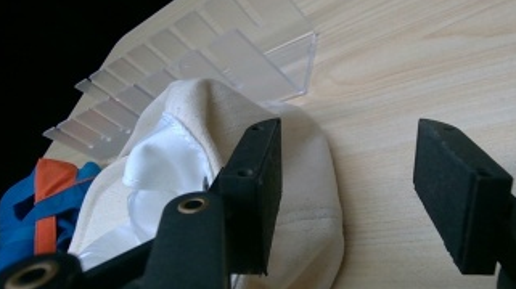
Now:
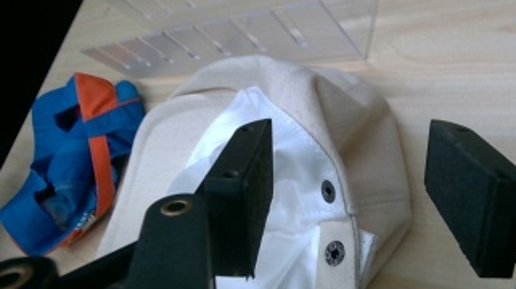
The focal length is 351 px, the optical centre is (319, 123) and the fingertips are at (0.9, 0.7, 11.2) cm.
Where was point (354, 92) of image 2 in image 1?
[271, 108]
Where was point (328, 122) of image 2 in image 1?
[216, 126]
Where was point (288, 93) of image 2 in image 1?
[180, 102]
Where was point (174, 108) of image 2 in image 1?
[119, 171]
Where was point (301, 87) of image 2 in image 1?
[188, 91]
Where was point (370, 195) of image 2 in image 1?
[287, 212]
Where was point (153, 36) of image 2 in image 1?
[103, 102]
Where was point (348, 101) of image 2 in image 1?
[248, 105]
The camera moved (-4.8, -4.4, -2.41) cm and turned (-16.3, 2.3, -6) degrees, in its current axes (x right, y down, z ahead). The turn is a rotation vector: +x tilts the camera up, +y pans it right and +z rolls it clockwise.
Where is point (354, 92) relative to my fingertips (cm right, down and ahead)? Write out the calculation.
In image 1: (271, 108)
Lens distortion: small
Without the rotation = (271, 108) rotated by (16.3, -2.3, 6) degrees = (261, -3)
Parallax in y = -3 - 92 = -95 px
Pixels from centre = -3 - 123 = -126 px
Depth = (focal length * move down - pixels from centre * move ahead) / parallax = (351 * (-4.4) - (-126) * (-2.41)) / (-95) = (-1544.4 - 303.66) / (-95) = -1848.06 / (-95) = 19.5 cm
Right of the camera = (x - centre x) * depth / focal length = (354 - 319) * 19.5 / 351 = 1.9 cm
Down from the camera = (y - centre y) * depth / focal length = (92 - 123) * 19.5 / 351 = -1.7 cm
Offset = (right, down, depth) - fingertips = (1.9, -1.7, 19.5) - (0.9, 0.7, 11.2) = (1.0, -2.4, 8.3) cm
Would the fingertips close on that exact spot? no
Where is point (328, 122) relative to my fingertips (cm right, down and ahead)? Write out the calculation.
In image 1: (216, 126)
Lens distortion: small
Without the rotation = (216, 126) rotated by (16.3, -2.3, 6) degrees = (201, 11)
Parallax in x = 201 - 328 = -127 px
Pixels from centre = 201 - 319 = -118 px
Depth = (focal length * move right - pixels from centre * move ahead) / parallax = (351 * (-4.8) - (-118) * (-2.41)) / (-127) = (-1684.8 - 284.38) / (-127) = -1969.18 / (-127) = 15.5 cm
Right of the camera = (x - centre x) * depth / focal length = (328 - 319) * 15.5 / 351 = 0.4 cm
Down from the camera = (y - centre y) * depth / focal length = (122 - 123) * 15.5 / 351 = 0.0 cm
Offset = (right, down, depth) - fingertips = (0.4, 0.0, 15.5) - (0.9, 0.7, 11.2) = (-0.5, -0.7, 4.3) cm
Would the fingertips close on that exact spot? no
